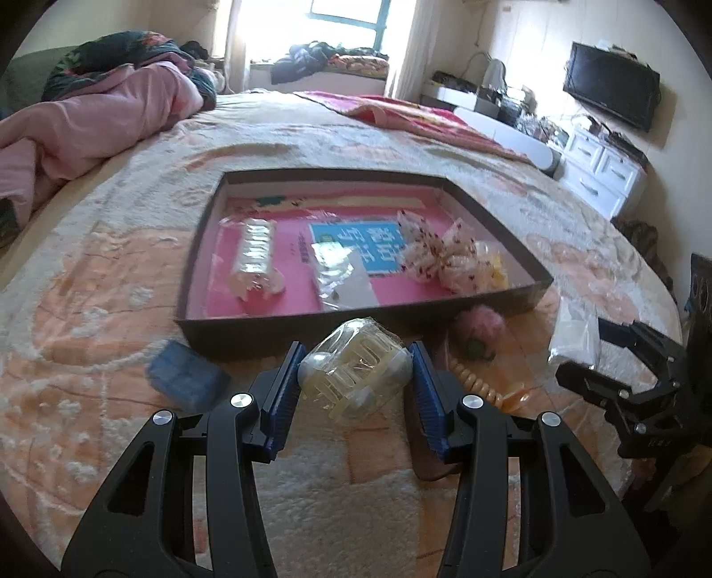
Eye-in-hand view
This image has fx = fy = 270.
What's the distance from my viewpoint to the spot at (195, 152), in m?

around 0.415 m

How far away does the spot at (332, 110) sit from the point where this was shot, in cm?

around 85.3 cm

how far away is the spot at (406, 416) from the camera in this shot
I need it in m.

around 0.140 m

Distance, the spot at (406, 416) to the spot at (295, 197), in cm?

around 27.0 cm

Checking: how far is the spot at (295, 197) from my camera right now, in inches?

around 12.4 in

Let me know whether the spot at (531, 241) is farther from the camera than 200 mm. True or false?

true

